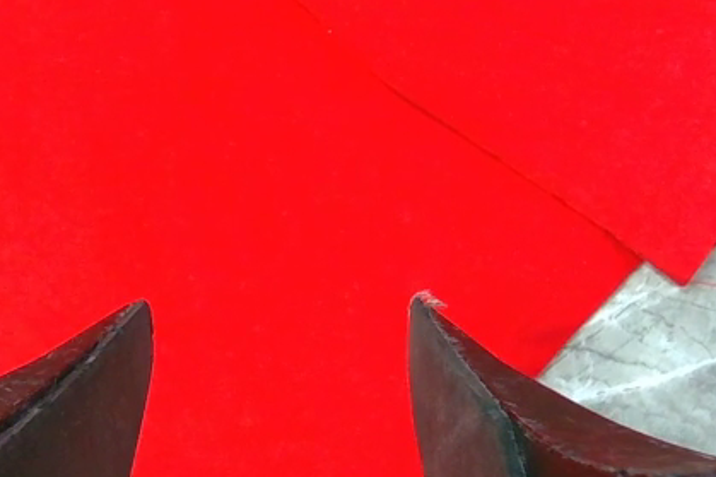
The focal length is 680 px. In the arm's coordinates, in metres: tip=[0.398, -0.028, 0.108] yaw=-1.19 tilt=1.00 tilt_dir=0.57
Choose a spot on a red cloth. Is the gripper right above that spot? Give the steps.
Red cloth: pixel (41, 105)
Spot straight below the gripper: (362, 314)
Offset right in the image ~ -0.136 m
Offset up in the image ~ 0.087 m
Image right, in the arm's axes = (cos(yaw), sin(yaw)) = (cos(-1.19), sin(-1.19)) = (0.372, -0.928)
Image up, in the arm's axes = (-sin(yaw), cos(yaw)) = (0.928, 0.372)
Move = offset right * image right + offset up * image up = -0.136 * (0.372, -0.928) + 0.087 * (0.928, 0.372) = (0.030, 0.159) m
Target = tip + move = (0.398, -0.028) + (0.030, 0.159) = (0.428, 0.131) m
Distance to move = sqrt(0.030**2 + 0.159**2) = 0.162 m
Lined up (within 0.02 m)? 0.162 >= 0.02, so no
